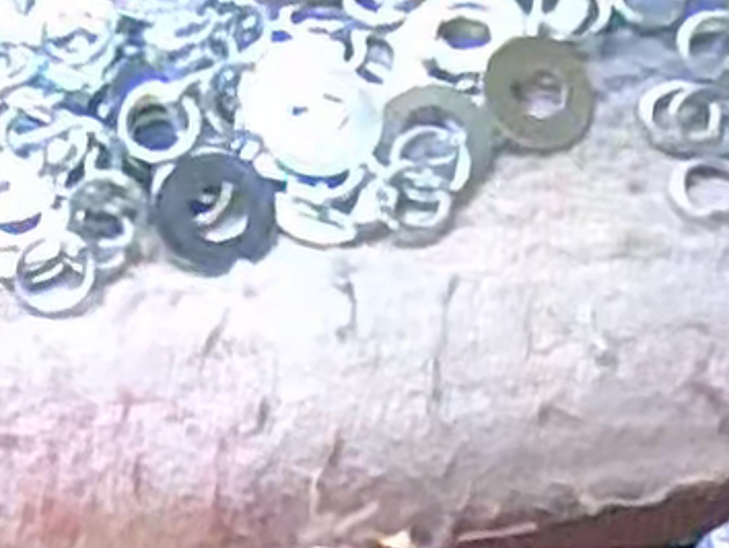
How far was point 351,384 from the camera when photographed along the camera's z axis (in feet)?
0.75

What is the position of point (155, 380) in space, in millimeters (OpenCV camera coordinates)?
(-34, 17, 224)

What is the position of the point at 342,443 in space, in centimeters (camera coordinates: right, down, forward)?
(-0.3, 2.7, 22.3)

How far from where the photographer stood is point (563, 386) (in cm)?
23.1

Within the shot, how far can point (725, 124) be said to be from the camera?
259 mm

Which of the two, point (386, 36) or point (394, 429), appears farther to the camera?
point (386, 36)

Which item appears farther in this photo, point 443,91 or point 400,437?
point 443,91

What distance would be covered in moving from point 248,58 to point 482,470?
85 millimetres

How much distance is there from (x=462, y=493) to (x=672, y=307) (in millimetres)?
48

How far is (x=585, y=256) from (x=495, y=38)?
0.05m

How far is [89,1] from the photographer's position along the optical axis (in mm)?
255

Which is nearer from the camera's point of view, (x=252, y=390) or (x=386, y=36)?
(x=252, y=390)

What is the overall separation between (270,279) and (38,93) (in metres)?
0.05

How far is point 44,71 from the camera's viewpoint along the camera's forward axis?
0.819ft

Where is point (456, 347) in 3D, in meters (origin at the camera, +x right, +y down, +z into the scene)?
(0.015, 0.012, 0.233)

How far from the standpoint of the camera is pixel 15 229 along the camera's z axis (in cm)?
23.6

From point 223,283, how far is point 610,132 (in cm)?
7.7

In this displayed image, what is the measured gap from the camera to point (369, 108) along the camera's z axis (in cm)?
25.3

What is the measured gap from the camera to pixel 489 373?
9.10 inches

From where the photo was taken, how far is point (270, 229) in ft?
0.80
